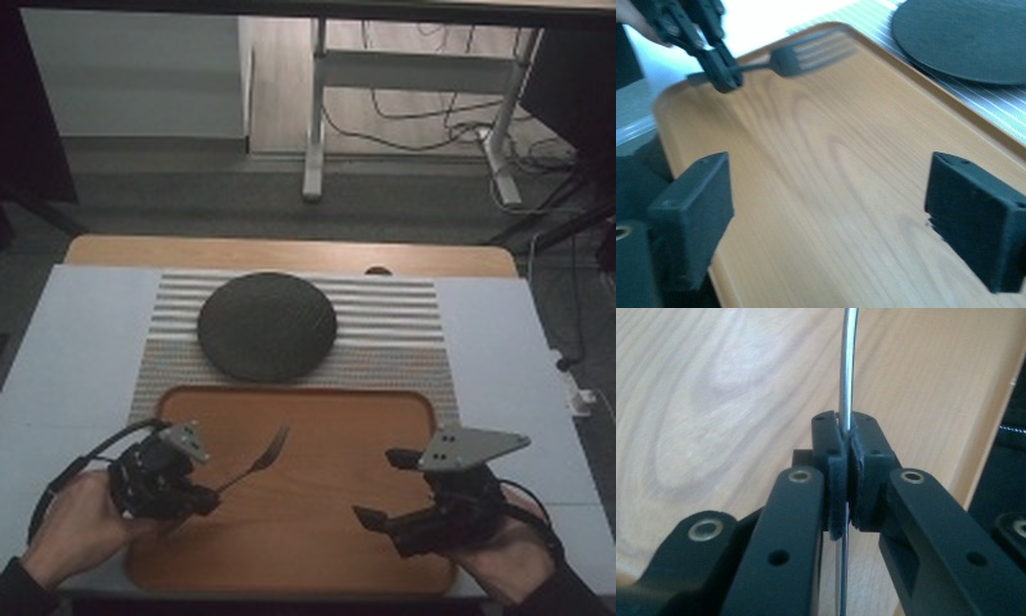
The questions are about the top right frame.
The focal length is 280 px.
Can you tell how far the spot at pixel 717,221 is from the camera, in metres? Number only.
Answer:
0.085
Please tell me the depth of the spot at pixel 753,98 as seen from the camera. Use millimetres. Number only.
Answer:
308
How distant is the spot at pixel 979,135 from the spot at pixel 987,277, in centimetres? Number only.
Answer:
21.5
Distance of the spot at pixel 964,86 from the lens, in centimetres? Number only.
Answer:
30.4
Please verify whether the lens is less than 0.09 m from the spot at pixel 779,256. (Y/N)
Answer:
N
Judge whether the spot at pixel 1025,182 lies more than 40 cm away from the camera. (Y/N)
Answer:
N
